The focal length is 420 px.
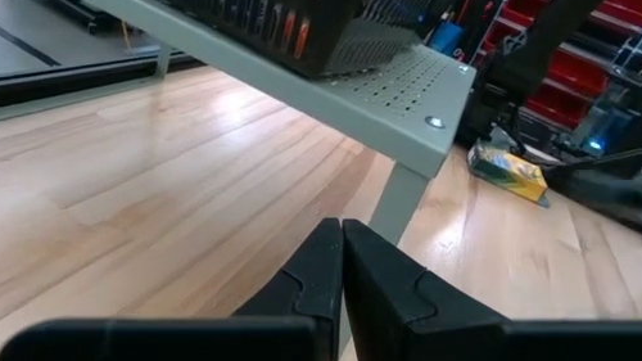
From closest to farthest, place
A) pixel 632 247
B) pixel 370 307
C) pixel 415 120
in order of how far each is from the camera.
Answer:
1. pixel 370 307
2. pixel 415 120
3. pixel 632 247

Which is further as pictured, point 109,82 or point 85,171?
point 109,82

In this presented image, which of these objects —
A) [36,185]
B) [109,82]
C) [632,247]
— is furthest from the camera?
[632,247]

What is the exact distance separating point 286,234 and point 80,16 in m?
2.989

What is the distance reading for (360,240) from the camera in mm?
89

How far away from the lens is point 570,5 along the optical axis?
51.4 centimetres

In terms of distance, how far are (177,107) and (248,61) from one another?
30.0cm

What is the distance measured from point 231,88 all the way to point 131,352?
20.86 inches

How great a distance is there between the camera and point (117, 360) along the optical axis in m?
0.035

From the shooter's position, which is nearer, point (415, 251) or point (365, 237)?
point (365, 237)

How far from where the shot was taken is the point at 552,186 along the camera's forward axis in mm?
638

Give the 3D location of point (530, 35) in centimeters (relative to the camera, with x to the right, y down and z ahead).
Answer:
(28.1, -19.4, 55.8)

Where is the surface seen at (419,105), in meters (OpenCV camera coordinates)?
(0.046, -0.035, 0.196)

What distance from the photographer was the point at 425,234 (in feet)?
1.323

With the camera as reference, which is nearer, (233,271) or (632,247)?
(233,271)

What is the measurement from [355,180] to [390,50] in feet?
0.735

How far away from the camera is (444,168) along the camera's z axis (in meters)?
0.559

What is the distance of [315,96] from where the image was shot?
0.546ft

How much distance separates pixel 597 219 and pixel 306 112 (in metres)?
0.589

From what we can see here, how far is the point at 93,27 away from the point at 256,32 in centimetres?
297.6

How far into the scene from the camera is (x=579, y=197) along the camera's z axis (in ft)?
2.069

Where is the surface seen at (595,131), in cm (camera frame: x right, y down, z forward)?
(229.3, -41.1, 353.1)

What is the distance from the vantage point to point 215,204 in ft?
1.074
